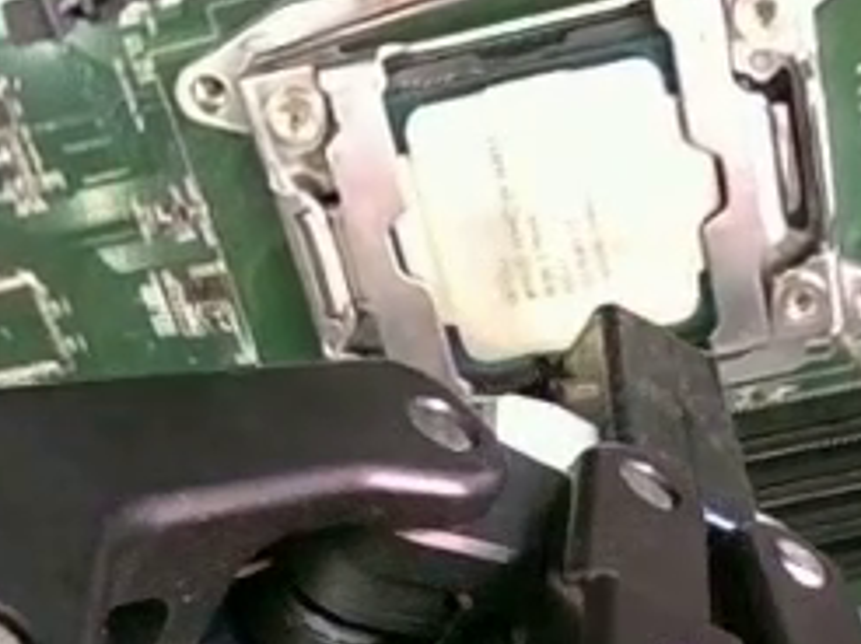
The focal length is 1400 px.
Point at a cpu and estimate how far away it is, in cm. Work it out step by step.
Pixel: (544, 218)
Edge pixels: (401, 243), (715, 175)
Size in pixels = √((715 - 401)² + (243 - 175)²) = 321 px
Actual size ≈ 4.9 cm
Distance = focal length × actual size / size in pixels = 1400 × 4.9 / 321 = 21.4 cm
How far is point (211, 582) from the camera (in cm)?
9.6
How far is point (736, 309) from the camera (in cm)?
21.9
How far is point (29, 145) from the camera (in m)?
0.211
